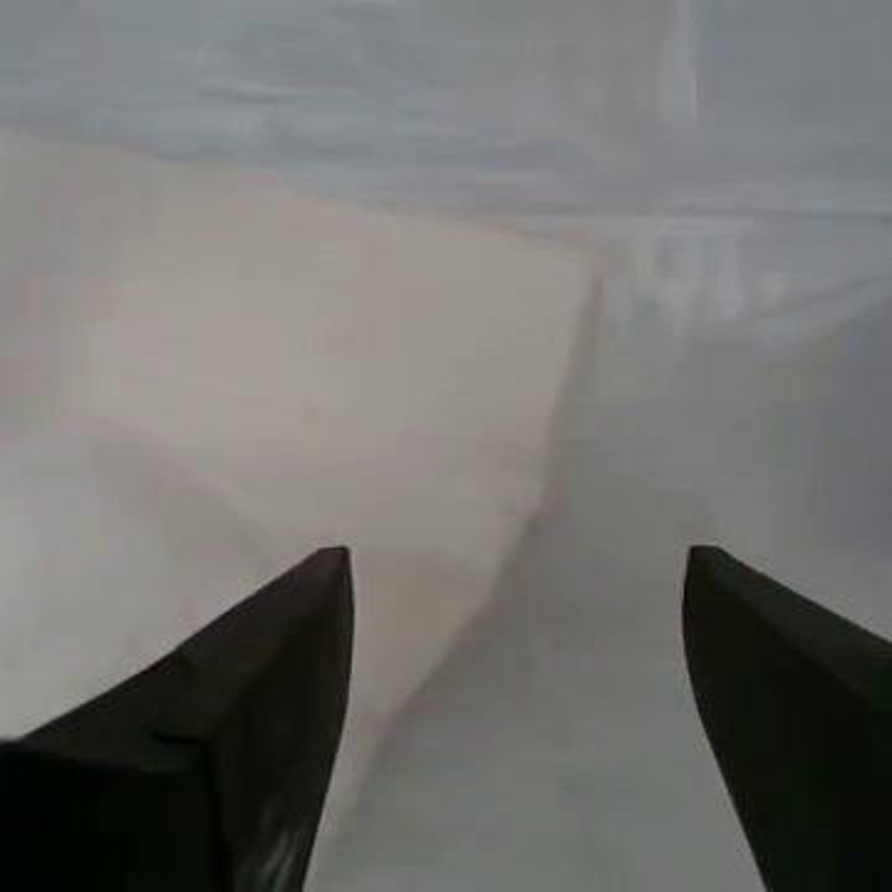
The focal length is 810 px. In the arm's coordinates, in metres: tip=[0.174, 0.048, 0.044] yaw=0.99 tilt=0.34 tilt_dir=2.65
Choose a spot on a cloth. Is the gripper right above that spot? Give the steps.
Cloth: at (115, 424)
Going straight down, the gripper lands at: (501, 543)
Gap right in the picture: about -0.073 m
Gap up in the picture: about 0.022 m
Picture right, in the arm's axes = (cos(yaw), sin(yaw)) = (cos(0.99), sin(0.99)) = (0.549, 0.836)
Picture up, in the arm's axes = (-sin(yaw), cos(yaw)) = (-0.836, 0.549)
Move = gap right * picture right + gap up * picture up = -0.073 * (0.549, 0.836) + 0.022 * (-0.836, 0.549) = (-0.058, -0.049) m
New position = tip + move = (0.174, 0.048) + (-0.058, -0.049) = (0.116, -0.001) m
Length of the move = sqrt((-0.058)^2 + (-0.049)^2) = 0.076 m
Lined up (within 0.02 m)? 0.076 >= 0.02, so no
